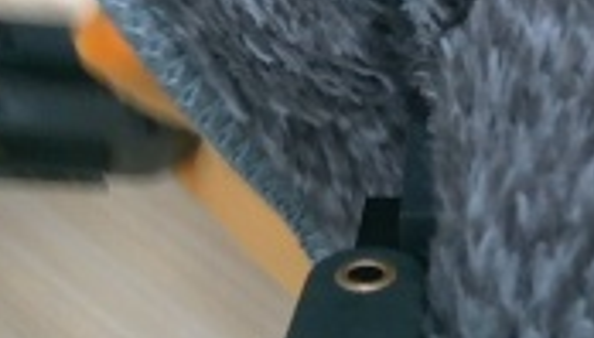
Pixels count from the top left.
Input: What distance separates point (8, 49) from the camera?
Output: 16.8 centimetres
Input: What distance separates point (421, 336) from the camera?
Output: 6.8 centimetres
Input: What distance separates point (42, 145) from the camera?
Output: 16.1 centimetres
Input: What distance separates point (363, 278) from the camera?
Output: 8.0 centimetres
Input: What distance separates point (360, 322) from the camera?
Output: 7.0 centimetres
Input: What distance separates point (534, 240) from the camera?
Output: 6.8 centimetres
